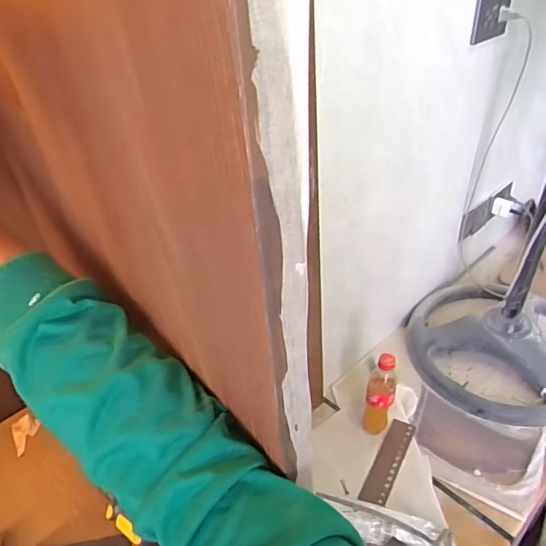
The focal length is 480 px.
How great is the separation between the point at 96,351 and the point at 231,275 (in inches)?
5.15

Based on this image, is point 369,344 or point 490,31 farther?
point 369,344

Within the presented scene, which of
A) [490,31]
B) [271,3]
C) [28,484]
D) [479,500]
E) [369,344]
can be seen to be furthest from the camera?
[369,344]

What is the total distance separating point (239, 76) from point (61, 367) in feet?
0.706

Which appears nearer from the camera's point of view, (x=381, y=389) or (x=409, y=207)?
(x=381, y=389)

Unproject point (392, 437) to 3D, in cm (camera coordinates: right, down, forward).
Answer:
(23.0, 31.7, 90.0)

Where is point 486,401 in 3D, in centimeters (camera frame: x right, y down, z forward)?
(42.6, 25.8, 92.7)

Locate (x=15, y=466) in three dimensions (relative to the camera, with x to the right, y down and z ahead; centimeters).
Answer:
(-25.2, 19.1, 47.7)

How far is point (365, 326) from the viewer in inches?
40.93

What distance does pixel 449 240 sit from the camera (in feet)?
3.804

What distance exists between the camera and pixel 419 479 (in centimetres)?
82.3

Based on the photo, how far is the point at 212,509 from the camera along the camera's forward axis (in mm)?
257

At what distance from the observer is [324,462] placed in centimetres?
88.8

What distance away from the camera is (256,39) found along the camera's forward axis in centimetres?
14.4

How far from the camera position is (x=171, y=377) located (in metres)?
0.302

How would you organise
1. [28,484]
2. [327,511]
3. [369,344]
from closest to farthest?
[327,511] < [28,484] < [369,344]

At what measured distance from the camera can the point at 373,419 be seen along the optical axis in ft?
2.938

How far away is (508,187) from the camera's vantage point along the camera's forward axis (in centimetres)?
126.9

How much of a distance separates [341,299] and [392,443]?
292mm

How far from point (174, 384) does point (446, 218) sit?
0.944 meters

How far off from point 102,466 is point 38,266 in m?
0.131

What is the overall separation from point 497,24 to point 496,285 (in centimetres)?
61.6

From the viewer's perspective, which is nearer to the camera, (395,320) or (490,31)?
(490,31)
